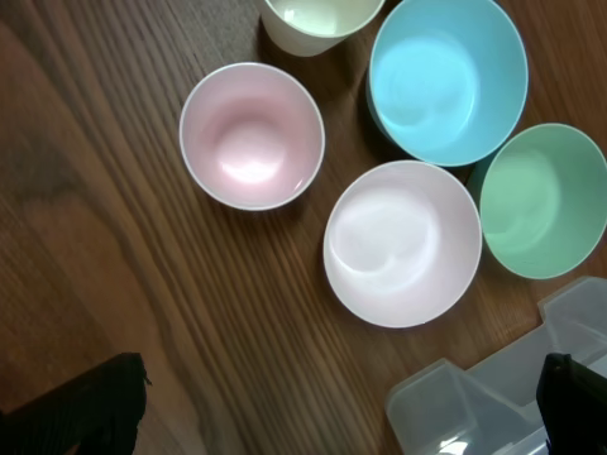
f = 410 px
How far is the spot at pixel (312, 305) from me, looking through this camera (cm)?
roughly 32.7 centimetres
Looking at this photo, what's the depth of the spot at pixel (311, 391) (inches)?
roughly 13.3 inches
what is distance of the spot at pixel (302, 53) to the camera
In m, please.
roughly 0.290 metres
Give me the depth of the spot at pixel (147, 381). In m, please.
roughly 0.317 metres
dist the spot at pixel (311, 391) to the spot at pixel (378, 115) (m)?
roughly 0.224 metres
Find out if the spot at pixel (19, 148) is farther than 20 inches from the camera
no
